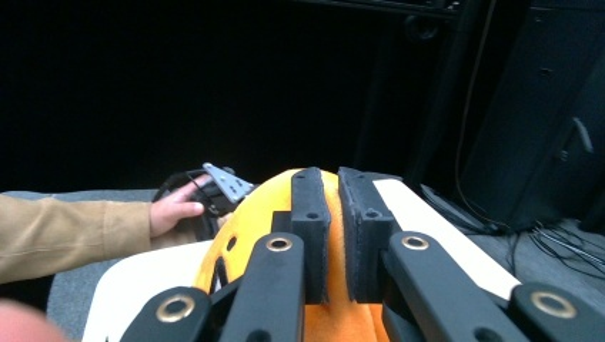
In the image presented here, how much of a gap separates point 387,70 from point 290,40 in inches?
21.34

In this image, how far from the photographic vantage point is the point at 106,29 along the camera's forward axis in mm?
1103

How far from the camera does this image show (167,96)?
127.5 cm

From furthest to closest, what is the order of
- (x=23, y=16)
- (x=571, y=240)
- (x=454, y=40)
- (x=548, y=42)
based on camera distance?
(x=571, y=240)
(x=454, y=40)
(x=548, y=42)
(x=23, y=16)

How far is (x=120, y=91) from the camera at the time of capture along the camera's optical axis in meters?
1.206

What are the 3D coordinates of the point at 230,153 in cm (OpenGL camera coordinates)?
(-33.9, 9.0, -148.7)

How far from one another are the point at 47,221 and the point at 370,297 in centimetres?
49.1

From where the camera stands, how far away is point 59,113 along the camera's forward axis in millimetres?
1168

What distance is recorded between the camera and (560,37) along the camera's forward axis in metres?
1.231

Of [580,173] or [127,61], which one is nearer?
[127,61]

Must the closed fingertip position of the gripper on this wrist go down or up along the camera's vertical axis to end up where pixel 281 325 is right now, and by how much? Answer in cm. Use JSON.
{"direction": "down", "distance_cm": 1.7}

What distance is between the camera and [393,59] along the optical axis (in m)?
1.552

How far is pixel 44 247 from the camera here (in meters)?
0.406

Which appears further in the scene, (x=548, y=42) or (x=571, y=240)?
(x=571, y=240)

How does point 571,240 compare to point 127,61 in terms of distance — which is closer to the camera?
point 127,61

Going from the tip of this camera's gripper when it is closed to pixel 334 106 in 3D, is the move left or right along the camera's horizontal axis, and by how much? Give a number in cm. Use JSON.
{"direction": "right", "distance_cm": 15.9}

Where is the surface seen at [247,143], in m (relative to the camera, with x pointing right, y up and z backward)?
(-0.258, 0.138, -1.492)

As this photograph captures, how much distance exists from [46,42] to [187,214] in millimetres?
1072

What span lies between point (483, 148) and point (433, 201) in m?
0.415

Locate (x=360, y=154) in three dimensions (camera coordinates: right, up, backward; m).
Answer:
(0.336, 0.098, -1.765)

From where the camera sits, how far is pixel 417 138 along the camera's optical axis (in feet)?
5.758

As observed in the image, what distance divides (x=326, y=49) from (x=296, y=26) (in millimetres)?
174

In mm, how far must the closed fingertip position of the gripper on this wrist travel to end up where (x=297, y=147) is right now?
1492

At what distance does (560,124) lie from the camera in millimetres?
1284

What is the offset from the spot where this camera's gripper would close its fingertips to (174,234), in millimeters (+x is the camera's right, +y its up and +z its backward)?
(-209, -91, -377)

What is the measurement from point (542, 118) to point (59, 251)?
168.8 cm

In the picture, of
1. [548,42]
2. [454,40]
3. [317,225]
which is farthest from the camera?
[454,40]
